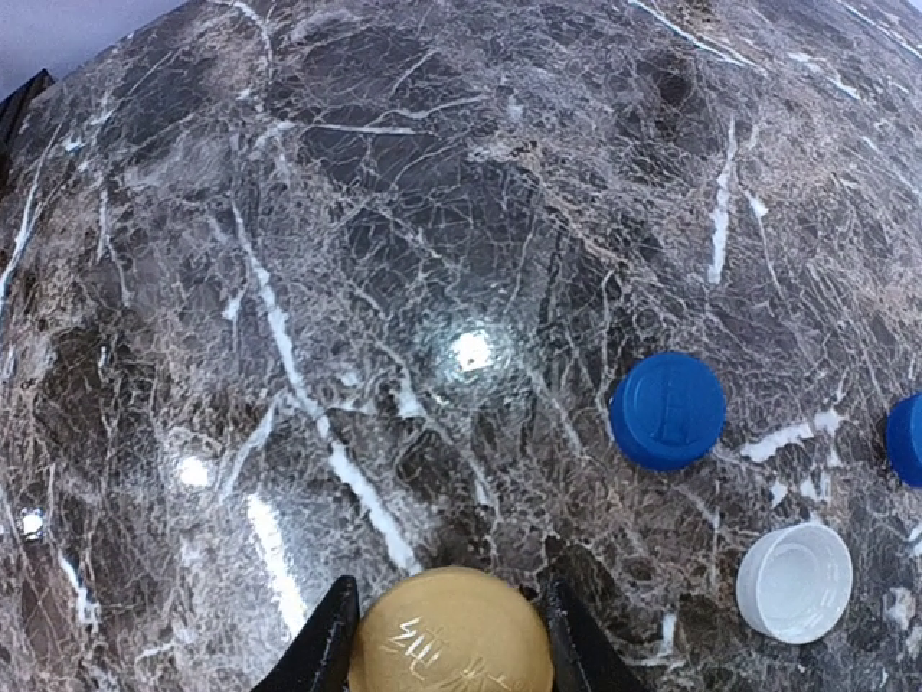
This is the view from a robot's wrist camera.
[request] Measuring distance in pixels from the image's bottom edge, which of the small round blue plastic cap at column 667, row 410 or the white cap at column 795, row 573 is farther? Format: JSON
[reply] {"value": "the small round blue plastic cap"}
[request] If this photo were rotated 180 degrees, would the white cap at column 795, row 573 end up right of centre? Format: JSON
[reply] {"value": "no"}
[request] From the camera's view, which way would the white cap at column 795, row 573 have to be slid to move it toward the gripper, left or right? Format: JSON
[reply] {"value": "left"}
